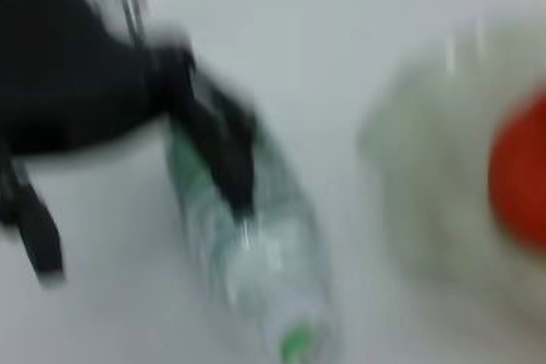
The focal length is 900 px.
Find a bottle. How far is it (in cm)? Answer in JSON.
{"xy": [262, 258], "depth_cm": 39.0}
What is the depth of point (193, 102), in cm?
34.3
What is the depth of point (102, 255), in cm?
48.9
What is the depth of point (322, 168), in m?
0.52
